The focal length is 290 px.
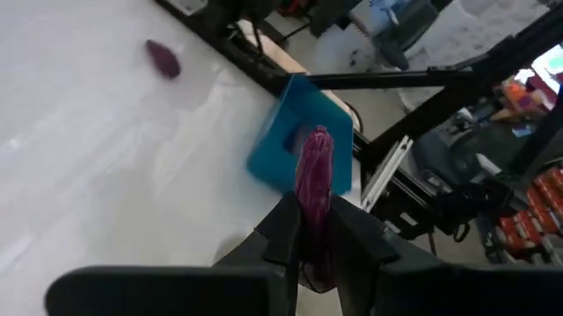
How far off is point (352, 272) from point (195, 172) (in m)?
0.264

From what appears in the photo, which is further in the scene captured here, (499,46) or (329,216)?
(499,46)

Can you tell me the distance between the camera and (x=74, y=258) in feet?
0.676

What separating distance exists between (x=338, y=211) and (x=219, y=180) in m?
0.256

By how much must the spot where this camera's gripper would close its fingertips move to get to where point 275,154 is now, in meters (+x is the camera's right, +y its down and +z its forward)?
(-0.020, -0.026, 0.220)

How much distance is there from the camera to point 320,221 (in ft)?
0.298

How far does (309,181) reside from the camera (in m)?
0.094

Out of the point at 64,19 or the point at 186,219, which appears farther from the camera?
the point at 64,19

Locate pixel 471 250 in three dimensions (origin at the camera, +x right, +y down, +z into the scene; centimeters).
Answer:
(174.9, 83.9, 263.9)

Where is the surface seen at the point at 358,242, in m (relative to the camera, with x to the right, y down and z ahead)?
(0.018, 0.020, 0.068)

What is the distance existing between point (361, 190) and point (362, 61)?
3731 mm

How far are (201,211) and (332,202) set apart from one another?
222 millimetres

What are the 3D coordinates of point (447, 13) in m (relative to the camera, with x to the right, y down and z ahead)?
(1.989, -1.800, 3.434)

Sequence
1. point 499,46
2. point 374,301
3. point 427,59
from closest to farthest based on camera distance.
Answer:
point 374,301 < point 499,46 < point 427,59

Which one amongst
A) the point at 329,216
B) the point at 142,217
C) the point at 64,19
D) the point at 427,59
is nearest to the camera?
the point at 329,216

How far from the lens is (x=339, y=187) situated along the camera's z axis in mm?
349

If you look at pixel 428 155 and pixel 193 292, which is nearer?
pixel 193 292

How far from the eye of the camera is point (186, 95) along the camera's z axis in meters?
0.367

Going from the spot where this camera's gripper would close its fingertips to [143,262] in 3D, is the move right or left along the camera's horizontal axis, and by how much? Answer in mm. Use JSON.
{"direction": "left", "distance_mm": 125}

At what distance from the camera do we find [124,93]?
12.21 inches

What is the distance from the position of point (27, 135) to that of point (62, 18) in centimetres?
16.4

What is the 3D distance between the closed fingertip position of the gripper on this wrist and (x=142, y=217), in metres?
0.199

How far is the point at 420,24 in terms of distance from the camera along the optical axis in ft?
11.384

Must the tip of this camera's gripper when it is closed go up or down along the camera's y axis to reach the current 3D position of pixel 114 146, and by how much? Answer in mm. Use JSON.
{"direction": "up", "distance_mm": 33}

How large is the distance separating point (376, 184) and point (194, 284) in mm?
487

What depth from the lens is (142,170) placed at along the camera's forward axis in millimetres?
275

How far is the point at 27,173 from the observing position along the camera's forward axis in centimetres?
21.7
